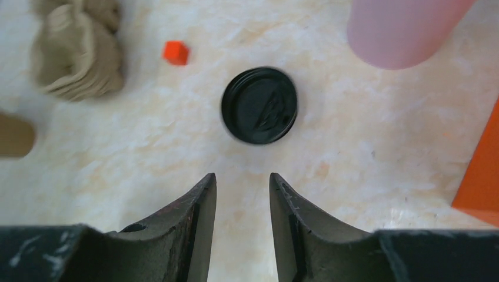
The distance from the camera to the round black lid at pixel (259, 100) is 30.3 cm.
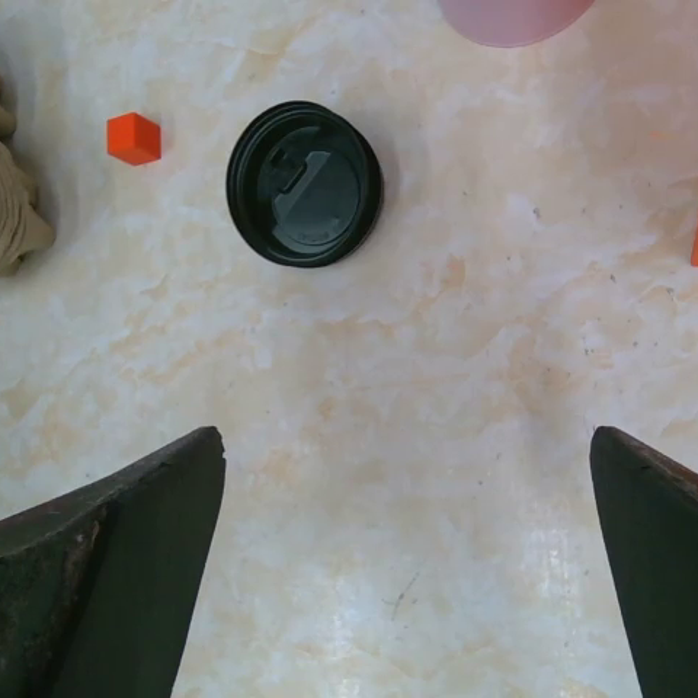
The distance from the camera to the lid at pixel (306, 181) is 37.3 cm.
